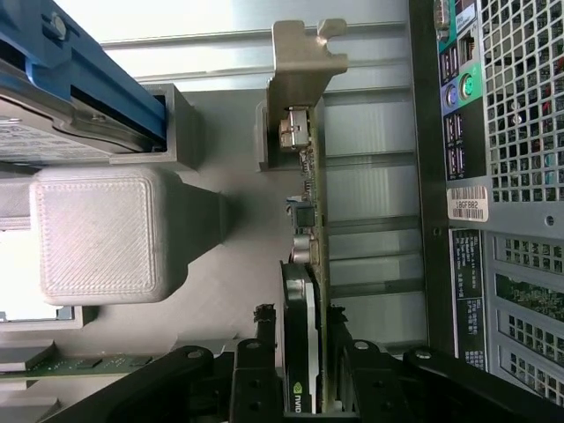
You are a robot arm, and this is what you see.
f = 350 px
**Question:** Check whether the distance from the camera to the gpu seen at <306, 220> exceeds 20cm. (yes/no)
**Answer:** No

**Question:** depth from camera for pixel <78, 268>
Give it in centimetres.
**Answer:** Looks like 6.9cm.

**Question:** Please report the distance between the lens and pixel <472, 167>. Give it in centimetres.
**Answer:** It's 17.1cm away.

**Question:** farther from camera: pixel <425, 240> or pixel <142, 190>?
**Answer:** Pixel <425, 240> lies farther out.

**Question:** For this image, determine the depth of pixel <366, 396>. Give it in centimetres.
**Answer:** Close to 7.9cm.

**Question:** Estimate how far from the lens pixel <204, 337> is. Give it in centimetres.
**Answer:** About 21.1cm.

